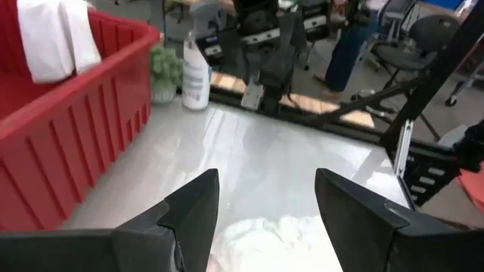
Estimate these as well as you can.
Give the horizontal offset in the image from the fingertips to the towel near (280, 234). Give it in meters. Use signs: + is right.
0.05

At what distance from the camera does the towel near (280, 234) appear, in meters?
0.39

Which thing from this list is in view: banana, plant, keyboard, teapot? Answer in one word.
Plant

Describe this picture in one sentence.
A black two-fingered gripper is over a pale, shiny tabletop with a red bin on the left that has a white cloth over its edge, and black robotic equipment and chairs are in the background.

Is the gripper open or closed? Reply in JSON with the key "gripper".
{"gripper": "open"}

